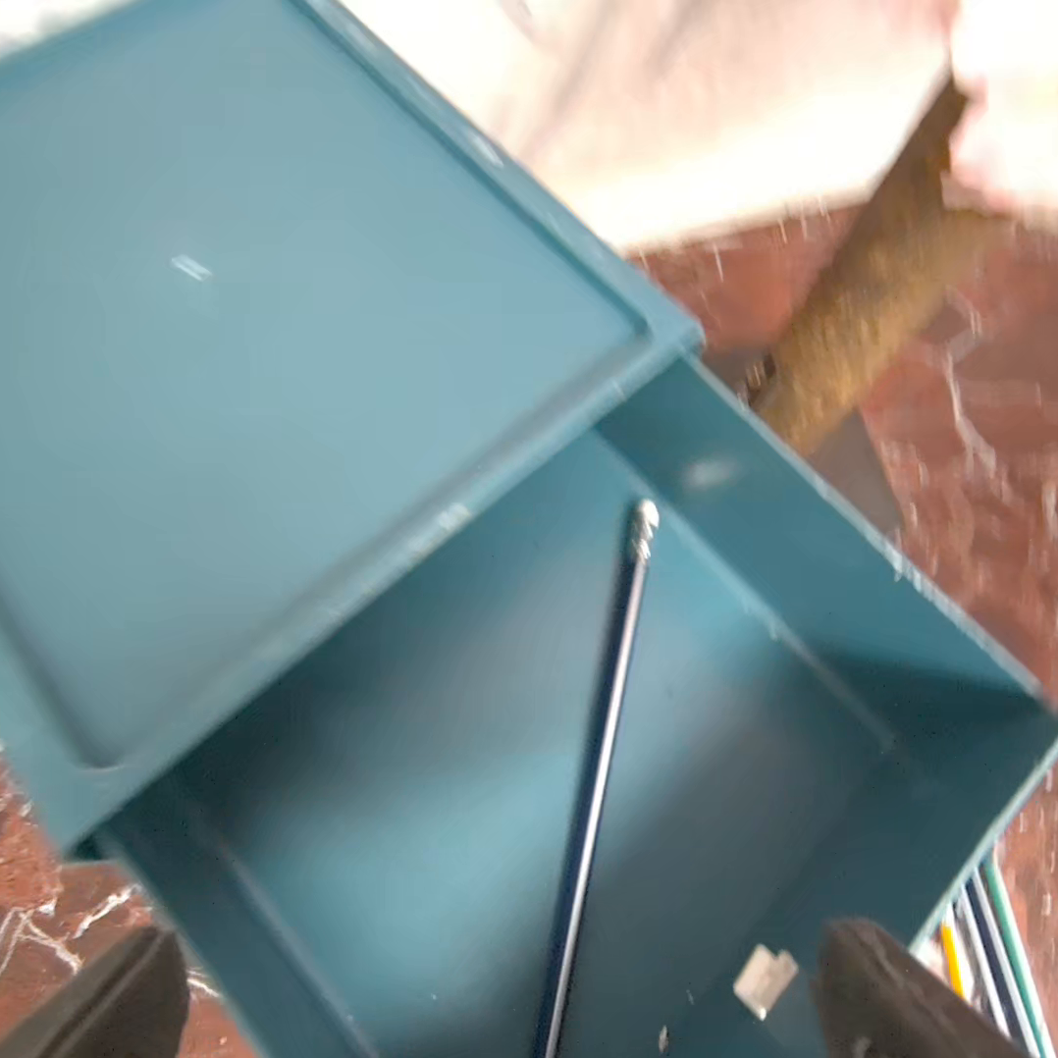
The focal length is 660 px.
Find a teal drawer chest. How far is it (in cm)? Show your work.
Pixel: (190, 408)
Edge pixels: (59, 849), (644, 275)
Apparent size = sqrt((644 - 59)^2 + (849 - 275)^2) = 820 px
True size: about 18.7 cm
Distance = focal length * true size / apparent size = 660 * 18.7 / 820 = 15.1 cm
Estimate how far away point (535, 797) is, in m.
0.20
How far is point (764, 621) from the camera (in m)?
0.23
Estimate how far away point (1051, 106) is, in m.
0.15
